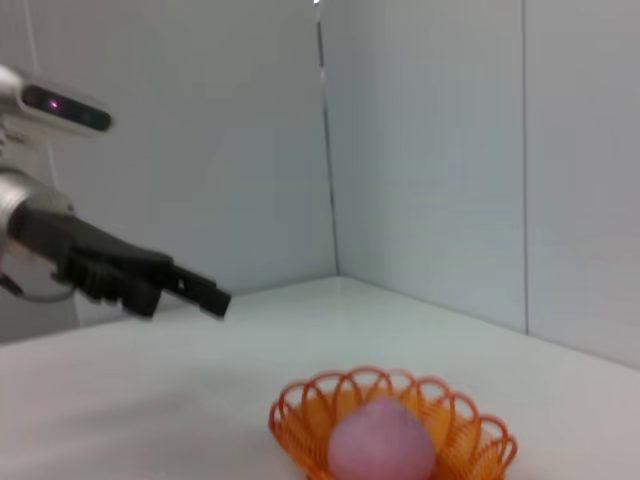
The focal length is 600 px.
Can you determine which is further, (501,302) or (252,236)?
(252,236)

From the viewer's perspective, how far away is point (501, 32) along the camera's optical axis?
0.666m

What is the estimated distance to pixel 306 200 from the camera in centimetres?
102.4

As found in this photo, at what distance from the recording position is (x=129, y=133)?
882mm

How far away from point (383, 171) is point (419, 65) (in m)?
0.170

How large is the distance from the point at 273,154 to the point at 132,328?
347 mm

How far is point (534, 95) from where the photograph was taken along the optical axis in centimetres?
63.2

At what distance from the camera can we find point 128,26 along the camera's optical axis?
0.860 metres

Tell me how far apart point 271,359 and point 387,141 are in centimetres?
37.4

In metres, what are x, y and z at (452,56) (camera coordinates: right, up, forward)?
(0.153, 0.226, 0.743)

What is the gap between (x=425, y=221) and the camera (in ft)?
2.737

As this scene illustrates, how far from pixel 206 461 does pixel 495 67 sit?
50.4 cm

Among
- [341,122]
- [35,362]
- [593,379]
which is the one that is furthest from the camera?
[341,122]

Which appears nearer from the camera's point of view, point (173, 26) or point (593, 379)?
point (593, 379)

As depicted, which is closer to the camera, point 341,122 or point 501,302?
point 501,302

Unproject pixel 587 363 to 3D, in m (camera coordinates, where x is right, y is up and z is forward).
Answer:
(0.259, -0.122, 0.608)

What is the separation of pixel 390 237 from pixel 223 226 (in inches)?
10.48

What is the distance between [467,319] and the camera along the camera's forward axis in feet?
2.544

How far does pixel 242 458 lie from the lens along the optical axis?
49.6 cm

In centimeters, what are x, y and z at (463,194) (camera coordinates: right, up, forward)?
(17.0, 5.8, 75.5)

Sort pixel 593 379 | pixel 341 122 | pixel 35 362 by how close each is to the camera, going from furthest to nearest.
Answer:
1. pixel 341 122
2. pixel 35 362
3. pixel 593 379

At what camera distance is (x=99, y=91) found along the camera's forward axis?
33.70 inches

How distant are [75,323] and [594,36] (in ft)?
2.539
